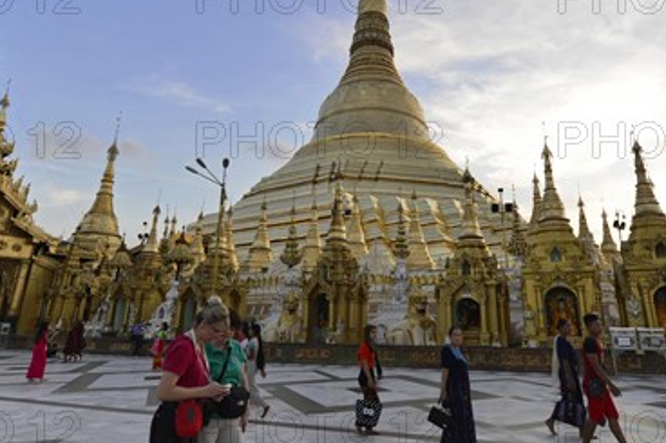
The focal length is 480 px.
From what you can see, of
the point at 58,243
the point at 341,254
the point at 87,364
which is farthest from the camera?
the point at 58,243

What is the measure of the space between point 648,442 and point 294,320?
18102 millimetres

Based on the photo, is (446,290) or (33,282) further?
(33,282)

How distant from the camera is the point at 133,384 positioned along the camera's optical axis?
40.8 ft

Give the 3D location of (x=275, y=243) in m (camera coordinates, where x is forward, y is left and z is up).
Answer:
(34.15, 3.83, -1.45)

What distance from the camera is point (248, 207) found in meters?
40.8

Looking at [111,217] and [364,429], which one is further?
[111,217]

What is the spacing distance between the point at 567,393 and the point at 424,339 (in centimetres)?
1499

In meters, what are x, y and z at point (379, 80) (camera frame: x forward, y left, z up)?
(47.51, -4.89, 14.46)

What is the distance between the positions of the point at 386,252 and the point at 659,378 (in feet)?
50.3

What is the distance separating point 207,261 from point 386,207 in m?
14.2

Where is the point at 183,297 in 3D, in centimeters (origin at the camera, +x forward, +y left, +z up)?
(2618, 770, -392)

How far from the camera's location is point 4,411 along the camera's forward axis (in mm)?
8799

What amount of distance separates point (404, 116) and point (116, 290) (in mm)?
28803

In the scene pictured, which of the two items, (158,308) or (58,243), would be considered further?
(58,243)

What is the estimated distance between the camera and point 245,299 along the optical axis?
25970 mm

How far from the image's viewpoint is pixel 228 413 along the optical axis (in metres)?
3.31

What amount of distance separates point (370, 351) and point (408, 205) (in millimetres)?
27489

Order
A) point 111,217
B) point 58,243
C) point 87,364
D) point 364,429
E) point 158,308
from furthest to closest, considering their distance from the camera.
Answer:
1. point 111,217
2. point 58,243
3. point 158,308
4. point 87,364
5. point 364,429

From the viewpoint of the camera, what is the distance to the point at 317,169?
40260 millimetres

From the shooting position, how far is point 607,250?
96.1 ft

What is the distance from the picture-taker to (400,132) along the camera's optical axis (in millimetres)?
44275

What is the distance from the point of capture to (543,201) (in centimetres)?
2282
